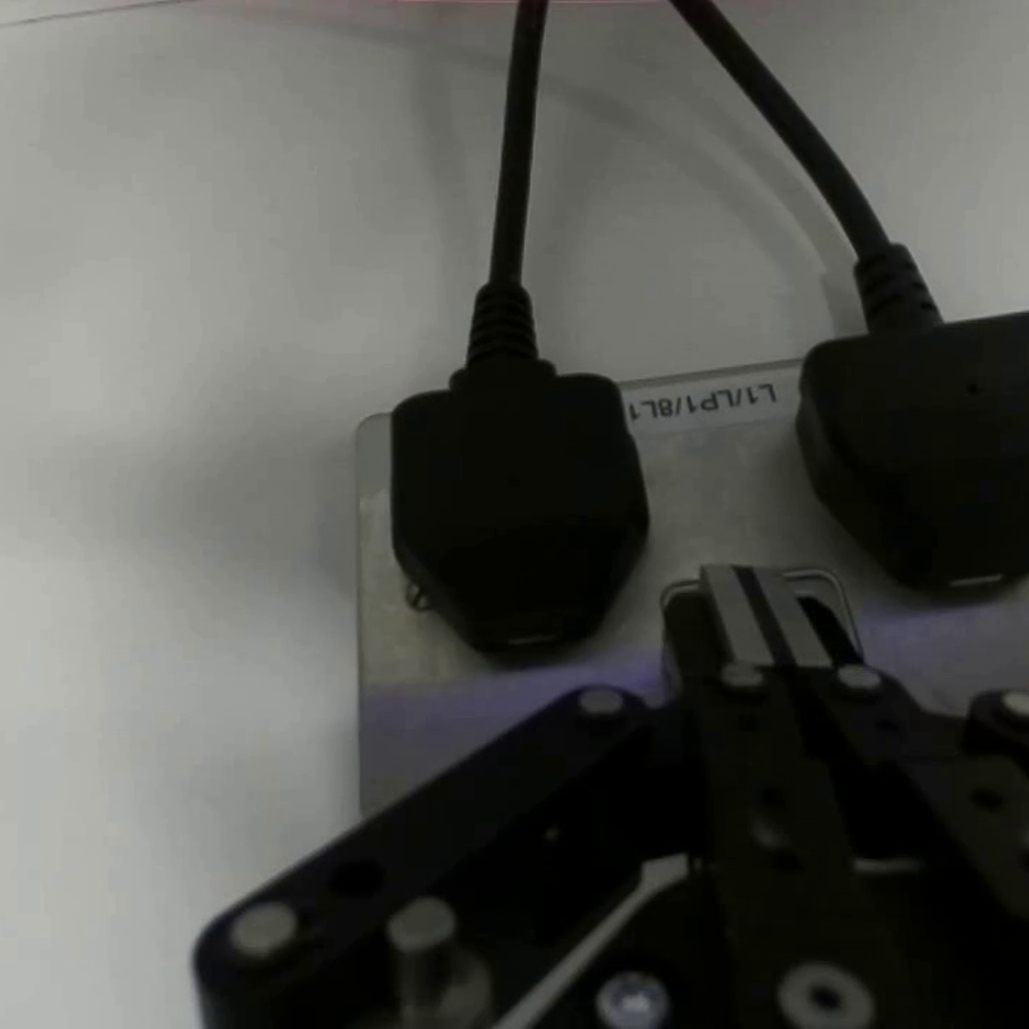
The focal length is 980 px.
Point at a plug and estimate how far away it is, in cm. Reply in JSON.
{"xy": [956, 419], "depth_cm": 16.7}
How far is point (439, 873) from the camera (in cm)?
9.1
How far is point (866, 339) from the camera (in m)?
0.18
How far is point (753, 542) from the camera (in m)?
0.19
